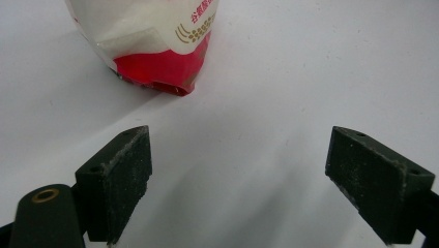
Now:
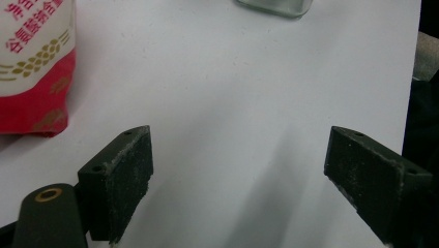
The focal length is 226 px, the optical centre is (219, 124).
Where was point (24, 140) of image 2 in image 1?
[162, 95]
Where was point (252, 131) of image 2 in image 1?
[344, 116]
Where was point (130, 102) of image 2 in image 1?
[240, 78]
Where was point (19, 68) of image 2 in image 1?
[192, 35]
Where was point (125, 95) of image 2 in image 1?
[236, 72]
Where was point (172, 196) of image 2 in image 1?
[277, 157]
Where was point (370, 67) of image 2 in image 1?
out of view
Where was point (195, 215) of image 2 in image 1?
[297, 175]
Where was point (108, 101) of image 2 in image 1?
[222, 75]
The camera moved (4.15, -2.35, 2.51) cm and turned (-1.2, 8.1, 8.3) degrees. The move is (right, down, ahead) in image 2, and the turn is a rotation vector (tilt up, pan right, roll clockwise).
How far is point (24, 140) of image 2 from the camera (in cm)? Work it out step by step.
Match in image 1: (162, 95)
Lens distortion: small
Corrected for the turn = (162, 95) rotated by (1.2, -8.1, -8.3) degrees = (122, 100)
Parallax in x = 122 - 24 = 98 px
Pixels from centre = 122 - 219 = -97 px
Depth = (focal length × move right - pixels from centre × move ahead) / parallax = (226 × 4.15 - (-97) × 2.51) / 98 = (937.9 - (-243.47)) / 98 = 1181.37 / 98 = 12.1 cm
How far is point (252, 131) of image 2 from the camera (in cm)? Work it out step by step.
Match in image 1: (344, 116)
Lens distortion: small
Corrected for the turn = (344, 116) rotated by (1.2, -8.1, -8.3) degrees = (303, 97)
Parallax in x = 303 - 252 = 51 px
Pixels from centre = 303 - 219 = 84 px
Depth = (focal length × move right - pixels from centre × move ahead) / parallax = (226 × 4.15 - 84 × 2.51) / 51 = (937.9 - 210.84) / 51 = 727.06 / 51 = 14.3 cm
